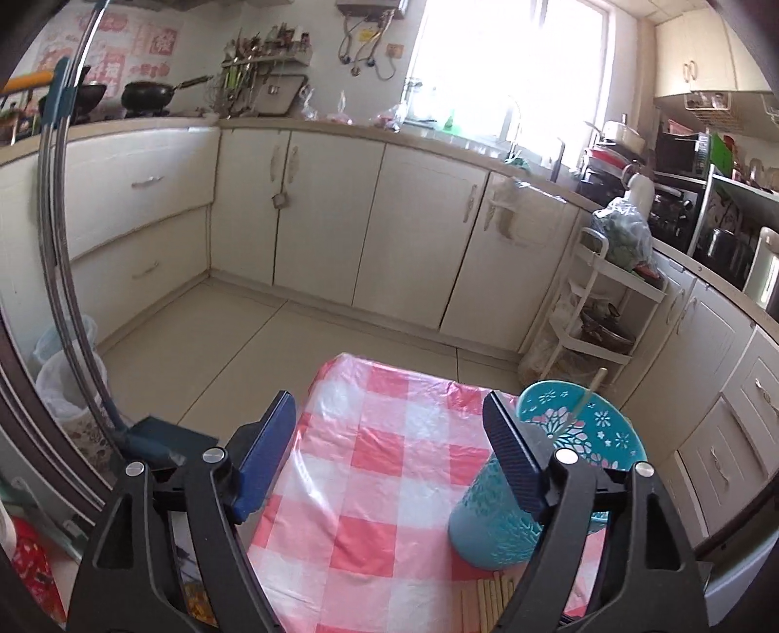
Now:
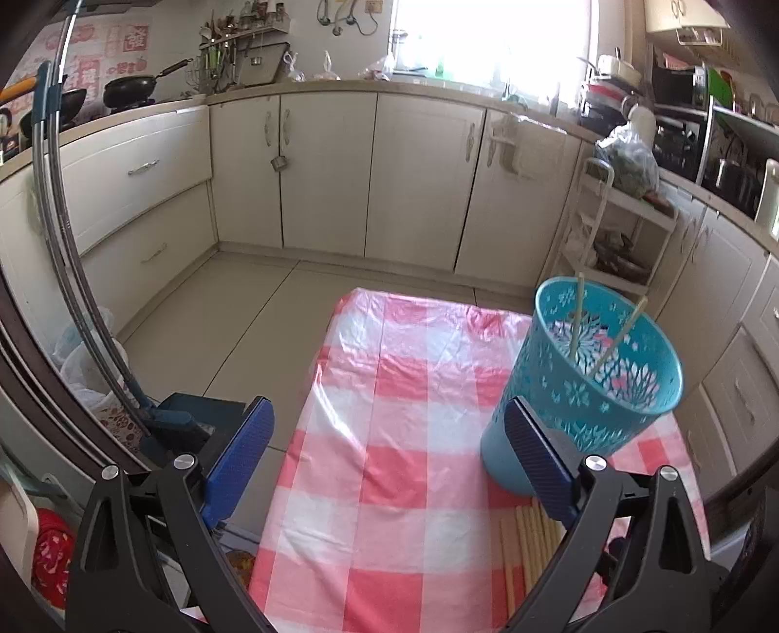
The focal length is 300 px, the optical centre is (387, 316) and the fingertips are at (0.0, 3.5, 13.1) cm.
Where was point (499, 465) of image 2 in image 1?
[465, 542]
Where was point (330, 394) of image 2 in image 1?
[308, 462]
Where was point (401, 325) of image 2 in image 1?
[383, 397]
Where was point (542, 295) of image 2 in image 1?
[524, 397]
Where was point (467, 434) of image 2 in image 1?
[437, 511]
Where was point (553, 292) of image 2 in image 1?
[535, 394]
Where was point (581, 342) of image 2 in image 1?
[556, 435]
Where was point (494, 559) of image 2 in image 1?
[454, 624]
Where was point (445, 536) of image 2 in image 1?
[409, 602]
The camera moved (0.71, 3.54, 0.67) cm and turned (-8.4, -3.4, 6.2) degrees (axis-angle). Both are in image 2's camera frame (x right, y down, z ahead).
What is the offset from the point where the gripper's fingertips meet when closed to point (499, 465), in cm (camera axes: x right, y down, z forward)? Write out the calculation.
In image 1: (465, 542)
Lens distortion: too large to triangulate
Depth ≈ 21.7 cm
Right of the camera ≈ 9.4 cm
Down from the camera ≈ 12.6 cm
From the fingertips = (right, down, depth) - fingertips = (9.4, 12.6, 21.7) - (0.0, 3.5, 13.1) = (9.4, 9.1, 8.6) cm
If I closed now, would that point be between the fingertips? no
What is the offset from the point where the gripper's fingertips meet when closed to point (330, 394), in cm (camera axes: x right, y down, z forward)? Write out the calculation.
In image 1: (308, 462)
Lens distortion: too large to triangulate
Depth ≈ 28.2 cm
Right of the camera ≈ -5.5 cm
Down from the camera ≈ 7.6 cm
From the fingertips = (right, down, depth) - fingertips = (-5.5, 7.6, 28.2) - (0.0, 3.5, 13.1) = (-5.5, 4.1, 15.1) cm
If I closed now, would that point be between the fingertips? no
